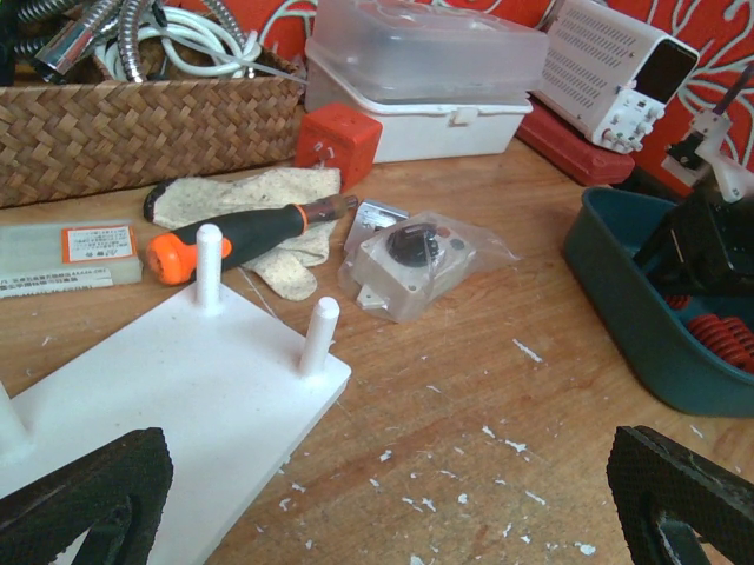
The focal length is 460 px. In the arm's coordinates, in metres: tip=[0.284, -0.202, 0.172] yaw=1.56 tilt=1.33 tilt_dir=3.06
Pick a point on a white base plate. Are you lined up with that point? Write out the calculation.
White base plate: at (216, 379)
Where the gripper would land, going straight down: below the picture
Error right in the picture ≈ -0.063 m
Error up in the picture ≈ 0.110 m
Picture right, in the arm's axes = (cos(yaw), sin(yaw)) = (cos(1.56), sin(1.56)) = (0.011, 1.000)
Picture up, in the arm's axes = (-sin(yaw), cos(yaw)) = (-1.000, 0.011)
Move = error right * picture right + error up * picture up = -0.063 * (0.011, 1.000) + 0.110 * (-1.000, 0.011) = (-0.111, -0.062) m
Goal = tip + move = (0.284, -0.202) + (-0.111, -0.062) = (0.173, -0.264) m
Distance to move = sqrt((-0.111)^2 + (-0.062)^2) = 0.127 m
Lined up (within 0.02 m)? 0.127 >= 0.02, so no
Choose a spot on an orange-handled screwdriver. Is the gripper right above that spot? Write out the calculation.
Orange-handled screwdriver: at (252, 232)
Where the gripper would land, going straight down: below the picture
Error right in the picture ≈ -0.069 m
Error up in the picture ≈ 0.217 m
Picture right, in the arm's axes = (cos(yaw), sin(yaw)) = (cos(1.56), sin(1.56)) = (0.011, 1.000)
Picture up, in the arm's axes = (-sin(yaw), cos(yaw)) = (-1.000, 0.011)
Move = error right * picture right + error up * picture up = -0.069 * (0.011, 1.000) + 0.217 * (-1.000, 0.011) = (-0.218, -0.067) m
Goal = tip + move = (0.284, -0.202) + (-0.218, -0.067) = (0.066, -0.269) m
Distance to move = sqrt((-0.218)^2 + (-0.067)^2) = 0.228 m
Lined up (within 0.02 m)? 0.228 >= 0.02, so no
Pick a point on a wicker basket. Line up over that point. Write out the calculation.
Wicker basket: at (74, 140)
Where the gripper would land, going straight down: below the picture
Error right in the picture ≈ -0.201 m
Error up in the picture ≈ 0.251 m
Picture right, in the arm's axes = (cos(yaw), sin(yaw)) = (cos(1.56), sin(1.56)) = (0.011, 1.000)
Picture up, in the arm's axes = (-sin(yaw), cos(yaw)) = (-1.000, 0.011)
Move = error right * picture right + error up * picture up = -0.201 * (0.011, 1.000) + 0.251 * (-1.000, 0.011) = (-0.253, -0.198) m
Goal = tip + move = (0.284, -0.202) + (-0.253, -0.198) = (0.031, -0.400) m
Distance to move = sqrt((-0.253)^2 + (-0.198)^2) = 0.321 m
Lined up already (within 0.02 m)? 0.321 >= 0.02, so no
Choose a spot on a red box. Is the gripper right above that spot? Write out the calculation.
Red box: at (338, 138)
Where the gripper would land, going straight down: below the picture
Error right in the picture ≈ -0.026 m
Error up in the picture ≈ 0.355 m
Picture right, in the arm's axes = (cos(yaw), sin(yaw)) = (cos(1.56), sin(1.56)) = (0.011, 1.000)
Picture up, in the arm's axes = (-sin(yaw), cos(yaw)) = (-1.000, 0.011)
Move = error right * picture right + error up * picture up = -0.026 * (0.011, 1.000) + 0.355 * (-1.000, 0.011) = (-0.355, -0.022) m
Goal = tip + move = (0.284, -0.202) + (-0.355, -0.022) = (-0.071, -0.224) m
Distance to move = sqrt((-0.355)^2 + (-0.022)^2) = 0.356 m
Lined up (within 0.02 m)? 0.356 >= 0.02, so no
